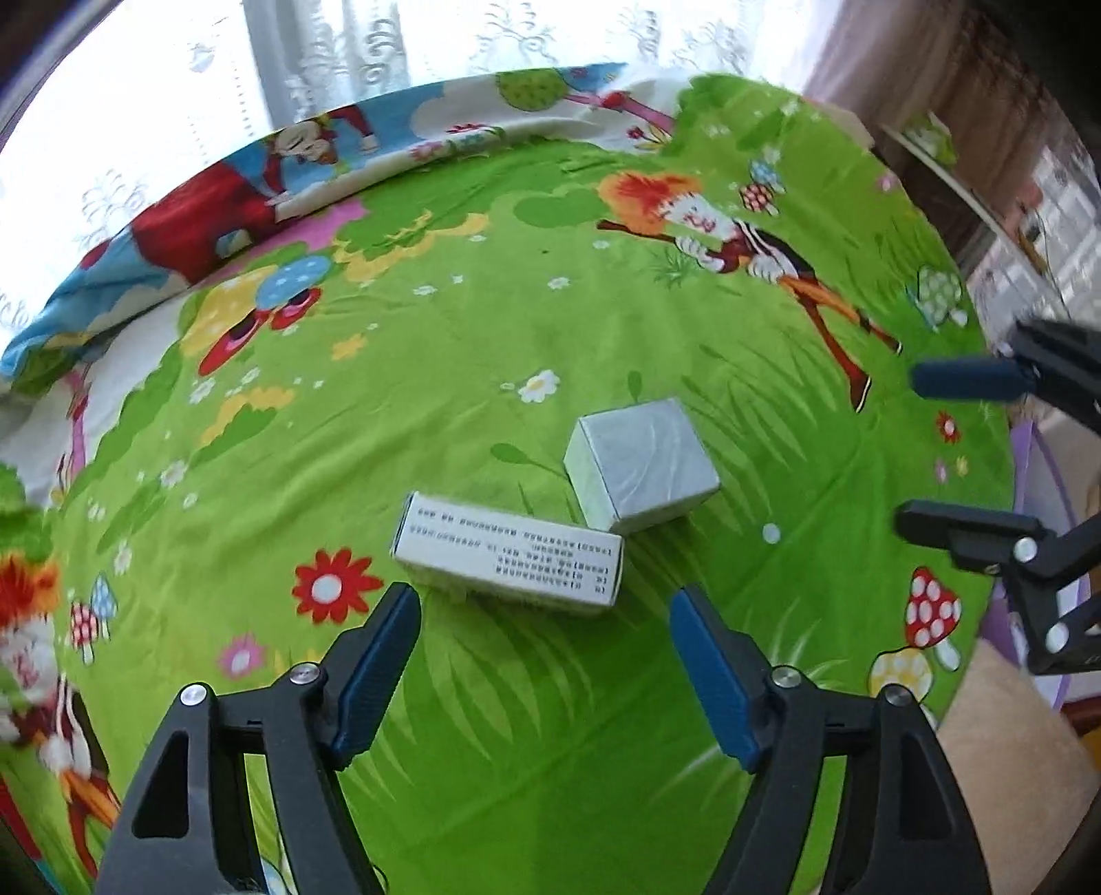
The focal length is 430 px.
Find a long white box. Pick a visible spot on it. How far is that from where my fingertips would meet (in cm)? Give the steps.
Where the fingertips would meet: pixel (542, 587), depth ≈ 13.1 cm
Long white box: pixel (509, 562), depth ≈ 13.0 cm
Ahead = object depth − fingertip depth = 13.0 − 13.1 = -0.1 cm
Right of the fingertips ≈ -1.0 cm
Down from the fingertips ≈ -0.8 cm
Distance = √(ahead² + right² + down²) = √((-0.1)² + (-1.0)² + (-0.8)²) = 1.3 cm
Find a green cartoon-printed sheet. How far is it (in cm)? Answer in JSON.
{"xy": [427, 385], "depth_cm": 19.3}
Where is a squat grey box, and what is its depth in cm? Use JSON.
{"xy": [643, 465], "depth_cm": 14.3}
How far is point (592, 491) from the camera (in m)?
0.150
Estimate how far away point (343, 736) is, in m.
0.061
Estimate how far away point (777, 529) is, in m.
0.173
